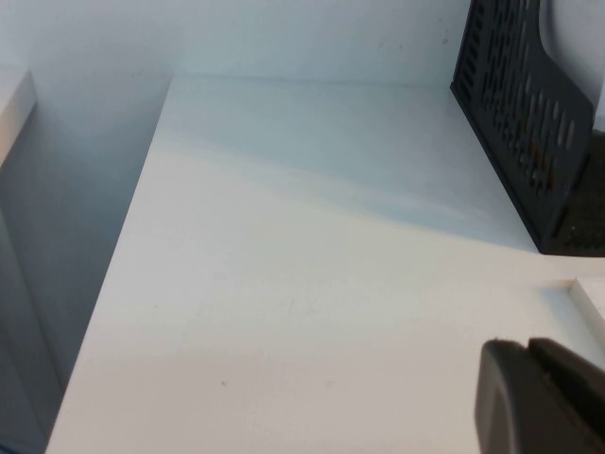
distance from camera to the stand at (525, 114)	0.426m
distance from camera to the surface at (407, 335)	0.325m
distance from camera to the surface at (330, 417)	0.280m
